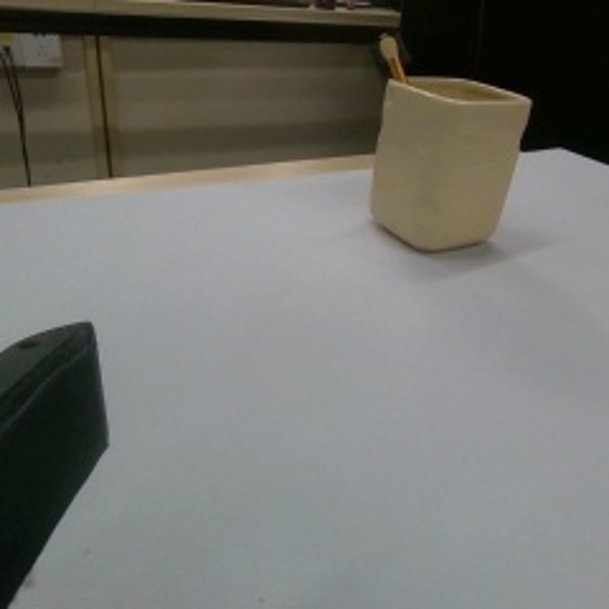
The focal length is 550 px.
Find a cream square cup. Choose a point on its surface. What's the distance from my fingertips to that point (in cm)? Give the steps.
Where the fingertips would meet: at (359, 341), depth ~ 11.4 cm
Cream square cup: at (455, 120), depth ~ 35.5 cm
Ahead = object depth - fingertip depth = 35.5 - 11.4 = 24.1 cm
Right of the fingertips ~ 8.2 cm
Down from the fingertips ~ -12.7 cm
Distance = sqrt(ahead**2 + right**2 + down**2) = sqrt(24.1**2 + 8.2**2 + (-12.7)**2) = 28.4 cm
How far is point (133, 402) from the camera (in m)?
0.25
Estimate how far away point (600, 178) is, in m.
0.62
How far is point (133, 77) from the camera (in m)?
1.45
